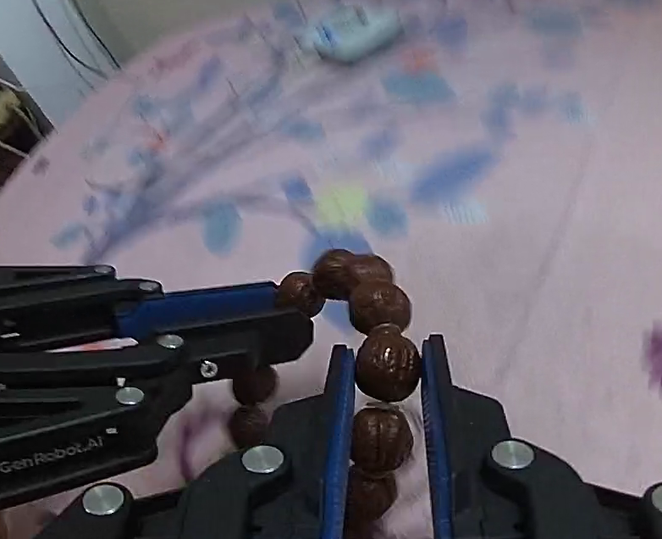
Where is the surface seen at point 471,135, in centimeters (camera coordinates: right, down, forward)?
(7.5, -7.2, 26.7)

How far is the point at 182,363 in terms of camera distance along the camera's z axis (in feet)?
0.470

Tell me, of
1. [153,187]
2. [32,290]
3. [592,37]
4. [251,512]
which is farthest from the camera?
[153,187]

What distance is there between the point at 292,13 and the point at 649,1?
13.72 inches

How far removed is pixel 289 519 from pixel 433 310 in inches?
5.71

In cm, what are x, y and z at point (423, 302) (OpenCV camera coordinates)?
(3.8, 1.4, 21.2)

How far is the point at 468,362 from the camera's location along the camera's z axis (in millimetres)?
188

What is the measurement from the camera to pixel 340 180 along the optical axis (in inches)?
11.15

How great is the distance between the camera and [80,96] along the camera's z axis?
750mm

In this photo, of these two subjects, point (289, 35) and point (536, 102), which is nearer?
point (536, 102)

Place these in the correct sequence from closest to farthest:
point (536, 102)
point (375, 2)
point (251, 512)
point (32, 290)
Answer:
point (251, 512) → point (32, 290) → point (536, 102) → point (375, 2)

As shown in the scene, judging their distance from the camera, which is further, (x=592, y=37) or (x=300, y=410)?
(x=592, y=37)

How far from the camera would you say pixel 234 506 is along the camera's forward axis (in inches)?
2.80

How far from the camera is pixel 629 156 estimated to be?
21.4 centimetres

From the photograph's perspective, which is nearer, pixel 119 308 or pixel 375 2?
pixel 119 308

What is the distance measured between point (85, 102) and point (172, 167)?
323mm

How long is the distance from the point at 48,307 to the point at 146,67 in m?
0.502

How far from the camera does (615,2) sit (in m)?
0.305

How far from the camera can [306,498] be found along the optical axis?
7.7 cm

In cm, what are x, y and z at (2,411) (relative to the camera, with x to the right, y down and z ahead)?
(-8.2, 3.6, 10.8)

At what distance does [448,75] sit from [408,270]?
0.520 feet

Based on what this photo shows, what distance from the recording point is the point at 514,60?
11.80 inches

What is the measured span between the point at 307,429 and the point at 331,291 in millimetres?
68
